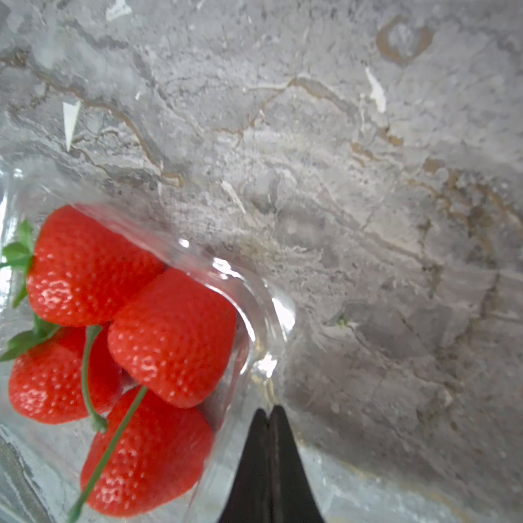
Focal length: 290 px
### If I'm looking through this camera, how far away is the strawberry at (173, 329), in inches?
3.8 in.

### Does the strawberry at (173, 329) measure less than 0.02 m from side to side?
No.

